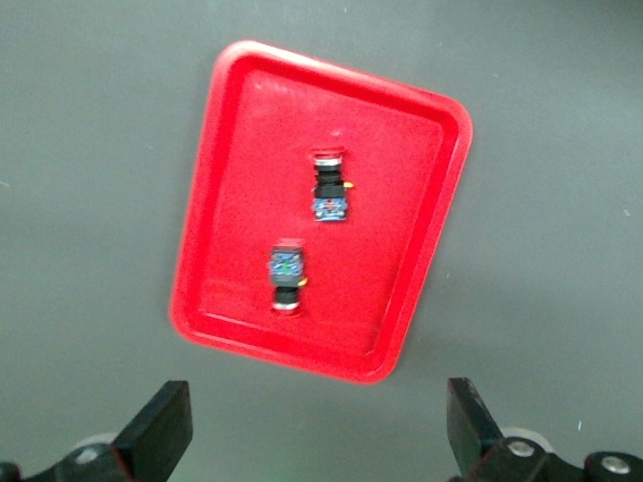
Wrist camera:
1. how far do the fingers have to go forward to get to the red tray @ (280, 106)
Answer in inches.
Approx. 12.4 inches.
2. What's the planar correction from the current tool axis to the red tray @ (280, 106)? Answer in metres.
Left: 0.062 metres and up: 0.179 metres.
